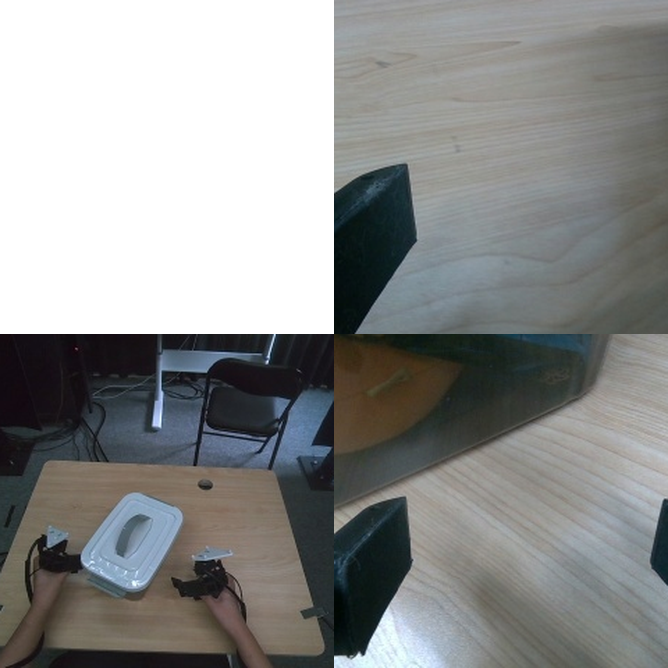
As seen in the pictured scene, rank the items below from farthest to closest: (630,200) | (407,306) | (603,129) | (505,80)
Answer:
(505,80) → (603,129) → (630,200) → (407,306)

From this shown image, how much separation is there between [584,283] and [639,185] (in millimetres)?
58

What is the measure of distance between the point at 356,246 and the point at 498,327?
0.070 meters

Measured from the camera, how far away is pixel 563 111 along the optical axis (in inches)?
7.36

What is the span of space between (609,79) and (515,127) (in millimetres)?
78

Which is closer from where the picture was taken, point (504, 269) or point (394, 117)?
point (504, 269)

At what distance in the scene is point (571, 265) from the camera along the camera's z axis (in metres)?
0.130

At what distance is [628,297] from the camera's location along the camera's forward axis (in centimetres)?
12.1

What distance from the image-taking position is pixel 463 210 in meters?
0.148

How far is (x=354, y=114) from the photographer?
0.619ft

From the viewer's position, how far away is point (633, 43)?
0.233m

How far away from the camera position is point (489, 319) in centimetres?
11.9

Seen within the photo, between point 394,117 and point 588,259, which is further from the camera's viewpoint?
point 394,117

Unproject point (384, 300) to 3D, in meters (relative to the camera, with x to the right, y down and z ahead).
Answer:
(-0.043, 0.050, 0.125)

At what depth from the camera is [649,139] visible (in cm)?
17.2

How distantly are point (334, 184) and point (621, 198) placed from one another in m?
0.135

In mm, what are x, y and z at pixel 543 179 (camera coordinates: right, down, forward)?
(21, 6, 157)

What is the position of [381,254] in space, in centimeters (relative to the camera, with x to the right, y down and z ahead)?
(-2.7, 2.0, 7.8)

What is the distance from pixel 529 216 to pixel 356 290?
0.087 m

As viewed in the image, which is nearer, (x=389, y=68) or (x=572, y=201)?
(x=572, y=201)

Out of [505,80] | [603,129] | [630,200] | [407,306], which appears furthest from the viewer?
[505,80]

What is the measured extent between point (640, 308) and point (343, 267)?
0.105 m

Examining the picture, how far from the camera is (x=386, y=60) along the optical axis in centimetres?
22.0
